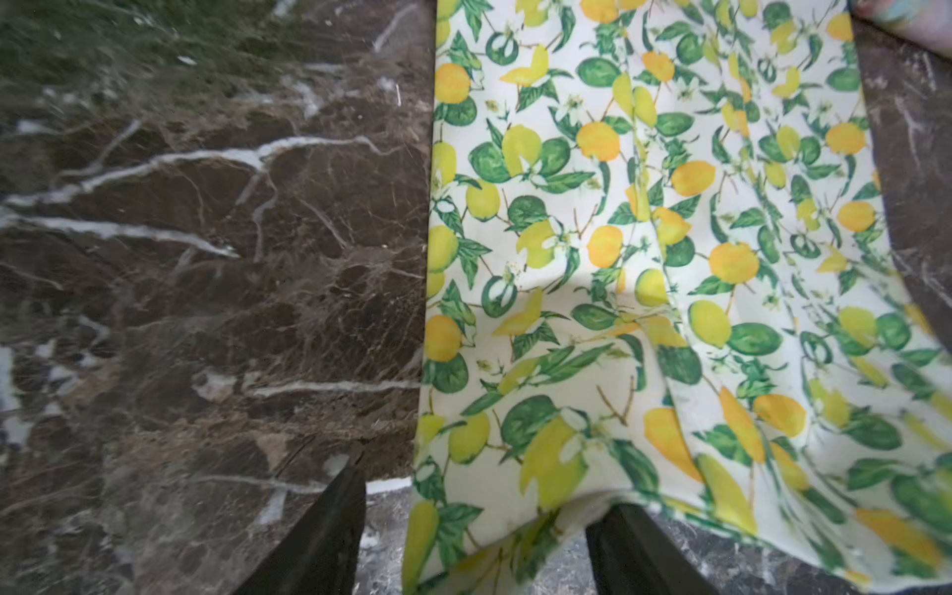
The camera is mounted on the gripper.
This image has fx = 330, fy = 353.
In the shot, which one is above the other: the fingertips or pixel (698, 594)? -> the fingertips
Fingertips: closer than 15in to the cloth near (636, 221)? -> yes
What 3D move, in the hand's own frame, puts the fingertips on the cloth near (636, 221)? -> right 3.5in, up 1.6in, forward 4.6in
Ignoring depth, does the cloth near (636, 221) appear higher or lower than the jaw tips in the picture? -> higher
